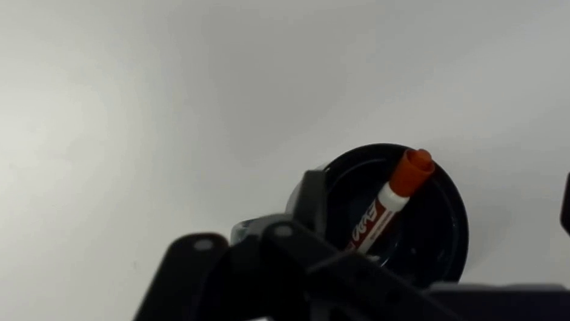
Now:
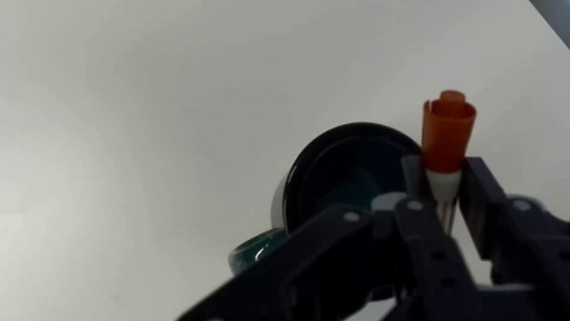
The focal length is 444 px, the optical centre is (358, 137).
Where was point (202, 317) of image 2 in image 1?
on the gripper
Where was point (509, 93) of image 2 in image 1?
[568, 143]
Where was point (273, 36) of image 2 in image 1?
[345, 35]
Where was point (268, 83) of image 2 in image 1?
[329, 81]
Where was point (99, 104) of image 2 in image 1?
[164, 67]
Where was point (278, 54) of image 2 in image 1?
[346, 54]
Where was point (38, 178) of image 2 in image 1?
[93, 127]
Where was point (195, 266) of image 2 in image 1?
hidden
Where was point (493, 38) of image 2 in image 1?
[565, 83]
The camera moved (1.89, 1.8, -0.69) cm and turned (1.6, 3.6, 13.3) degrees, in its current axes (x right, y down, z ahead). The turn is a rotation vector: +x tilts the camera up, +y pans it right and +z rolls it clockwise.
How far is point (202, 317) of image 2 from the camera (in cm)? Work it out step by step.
Same point in image 1: it moves with the camera, so can't triangulate
Depth ~ 8.5 cm
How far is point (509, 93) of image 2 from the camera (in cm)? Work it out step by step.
Same point in image 1: (568, 143)
Lens distortion: small
Without the rotation = (568, 143) rotated by (-1.6, -3.6, -13.3) degrees = (532, 111)
Parallax in x = 532 - 509 = 23 px
Pixels from centre = 532 - 358 = 174 px
Depth = (focal length * move right - pixels from centre * move ahead) / parallax = (444 * 1.89 - 174 * (-0.69)) / 23 = (839.16 - (-120.06)) / 23 = 959.22 / 23 = 41.7 cm
